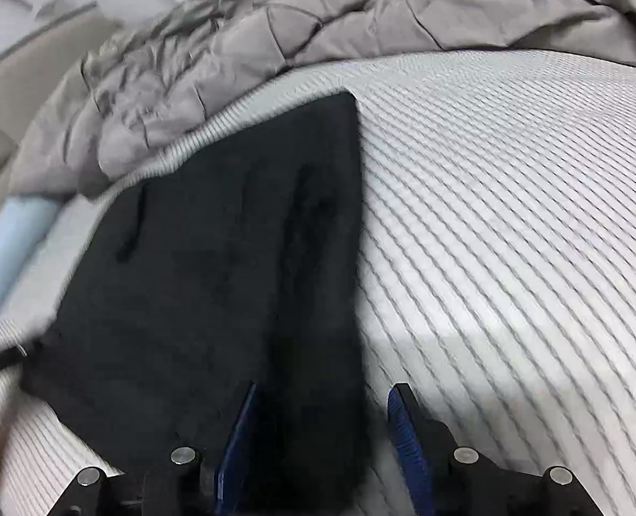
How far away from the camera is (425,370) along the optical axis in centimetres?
11.2

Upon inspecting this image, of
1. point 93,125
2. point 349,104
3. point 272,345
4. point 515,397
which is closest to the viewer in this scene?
point 515,397

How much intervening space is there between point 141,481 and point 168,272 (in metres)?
0.163

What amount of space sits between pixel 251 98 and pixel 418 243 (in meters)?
0.392

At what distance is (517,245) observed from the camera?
0.437 feet

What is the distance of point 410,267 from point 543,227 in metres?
0.072

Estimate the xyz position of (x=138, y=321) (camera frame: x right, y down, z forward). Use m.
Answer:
(-0.115, 0.037, 0.188)

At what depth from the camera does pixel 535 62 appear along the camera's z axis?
265mm

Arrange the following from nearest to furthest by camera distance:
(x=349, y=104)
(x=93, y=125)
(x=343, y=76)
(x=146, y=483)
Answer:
1. (x=146, y=483)
2. (x=349, y=104)
3. (x=343, y=76)
4. (x=93, y=125)

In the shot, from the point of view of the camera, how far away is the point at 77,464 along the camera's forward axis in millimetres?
141

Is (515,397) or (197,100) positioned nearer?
(515,397)

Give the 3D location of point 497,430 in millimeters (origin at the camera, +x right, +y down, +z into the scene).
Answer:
(61, 56, 90)

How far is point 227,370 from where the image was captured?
0.138m

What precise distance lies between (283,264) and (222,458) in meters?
0.111

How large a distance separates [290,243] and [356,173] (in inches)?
2.55

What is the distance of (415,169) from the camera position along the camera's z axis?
19.4 centimetres

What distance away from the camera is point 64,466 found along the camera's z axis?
144 millimetres

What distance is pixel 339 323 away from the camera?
0.141 meters

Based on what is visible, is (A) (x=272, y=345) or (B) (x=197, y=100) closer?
(A) (x=272, y=345)

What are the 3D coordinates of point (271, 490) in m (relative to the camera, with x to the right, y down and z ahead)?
(-0.018, 0.085, 0.100)

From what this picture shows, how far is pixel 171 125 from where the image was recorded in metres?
0.450

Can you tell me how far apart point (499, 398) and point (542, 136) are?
19.0 cm

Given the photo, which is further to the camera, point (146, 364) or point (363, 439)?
point (146, 364)
